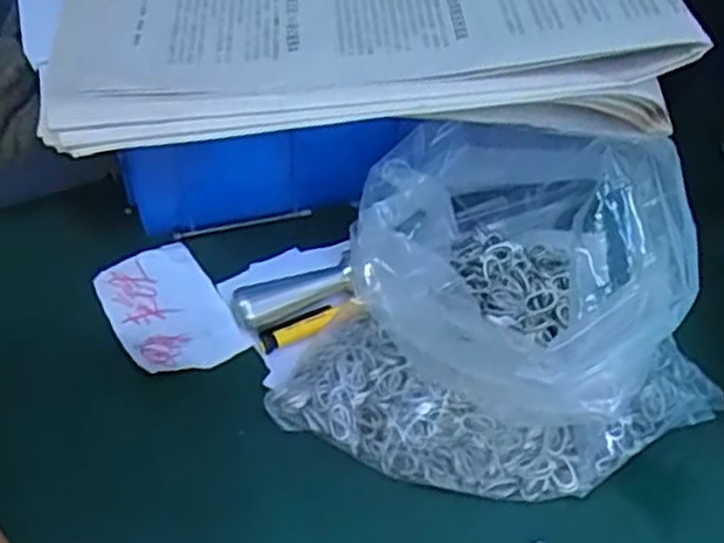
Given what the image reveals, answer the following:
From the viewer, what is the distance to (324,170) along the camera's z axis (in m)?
0.421

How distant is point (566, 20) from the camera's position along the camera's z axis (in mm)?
350

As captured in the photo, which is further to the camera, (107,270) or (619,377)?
(107,270)

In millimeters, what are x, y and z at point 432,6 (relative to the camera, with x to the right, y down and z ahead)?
(32, -121, 368)

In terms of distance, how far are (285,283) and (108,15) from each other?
148mm

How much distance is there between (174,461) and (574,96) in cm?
23.7

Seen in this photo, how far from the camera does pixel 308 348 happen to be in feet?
1.251

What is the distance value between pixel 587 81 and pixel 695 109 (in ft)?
0.628

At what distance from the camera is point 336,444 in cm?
35.6

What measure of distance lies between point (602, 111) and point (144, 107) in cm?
19.9

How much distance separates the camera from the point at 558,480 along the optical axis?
341 mm

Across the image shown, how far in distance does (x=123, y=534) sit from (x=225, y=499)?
45mm

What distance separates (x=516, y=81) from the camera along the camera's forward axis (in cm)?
34.2

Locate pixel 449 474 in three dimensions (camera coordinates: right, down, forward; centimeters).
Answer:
(3.8, 8.7, 34.5)

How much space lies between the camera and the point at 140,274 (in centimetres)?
40.3

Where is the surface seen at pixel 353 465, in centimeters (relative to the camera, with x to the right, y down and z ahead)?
(-0.4, 8.5, 35.3)

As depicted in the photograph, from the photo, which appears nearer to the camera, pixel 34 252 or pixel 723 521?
pixel 723 521

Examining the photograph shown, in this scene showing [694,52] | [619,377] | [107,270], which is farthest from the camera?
[107,270]

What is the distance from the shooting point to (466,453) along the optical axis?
0.344 metres

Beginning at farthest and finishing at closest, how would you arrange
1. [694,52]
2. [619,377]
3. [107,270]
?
[107,270] > [694,52] > [619,377]

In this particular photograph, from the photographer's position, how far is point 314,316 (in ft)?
1.285

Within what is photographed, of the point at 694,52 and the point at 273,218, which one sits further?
the point at 273,218

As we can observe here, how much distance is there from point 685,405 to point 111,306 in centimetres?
27.7
